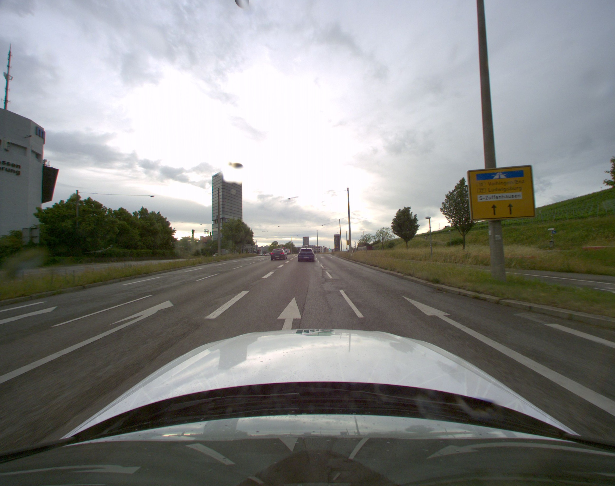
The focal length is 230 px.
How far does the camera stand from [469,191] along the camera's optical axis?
8.04 metres

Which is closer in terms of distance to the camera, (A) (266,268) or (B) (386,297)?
(B) (386,297)

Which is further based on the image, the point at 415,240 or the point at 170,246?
the point at 170,246

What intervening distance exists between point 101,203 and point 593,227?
72.5 meters

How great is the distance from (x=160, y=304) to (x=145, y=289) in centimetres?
354

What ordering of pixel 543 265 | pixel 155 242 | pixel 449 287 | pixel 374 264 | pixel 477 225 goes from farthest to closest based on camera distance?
pixel 477 225, pixel 155 242, pixel 374 264, pixel 543 265, pixel 449 287

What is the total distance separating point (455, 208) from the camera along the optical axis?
27.8ft

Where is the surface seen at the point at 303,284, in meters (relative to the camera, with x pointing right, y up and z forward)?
(-0.31, -1.60, 8.70)

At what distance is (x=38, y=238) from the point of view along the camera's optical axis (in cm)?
2827

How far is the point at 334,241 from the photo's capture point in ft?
188

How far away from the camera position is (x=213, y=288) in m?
8.50

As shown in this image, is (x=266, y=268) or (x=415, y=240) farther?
(x=415, y=240)

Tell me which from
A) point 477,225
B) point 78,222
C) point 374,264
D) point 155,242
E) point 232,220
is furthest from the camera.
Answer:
point 477,225

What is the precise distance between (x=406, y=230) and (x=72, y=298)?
3520 centimetres

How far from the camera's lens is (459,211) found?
8.45 m

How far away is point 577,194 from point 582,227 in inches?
1473

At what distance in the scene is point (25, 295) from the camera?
26.7 ft

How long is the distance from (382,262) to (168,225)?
69.6 m

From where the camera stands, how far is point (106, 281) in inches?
462

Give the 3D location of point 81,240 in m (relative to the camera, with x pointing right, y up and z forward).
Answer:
(-35.64, 0.26, 35.53)

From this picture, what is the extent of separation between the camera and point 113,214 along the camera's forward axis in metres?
47.1

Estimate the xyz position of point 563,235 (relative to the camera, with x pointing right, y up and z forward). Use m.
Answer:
(34.20, 0.79, 31.24)

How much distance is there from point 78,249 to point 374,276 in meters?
46.2
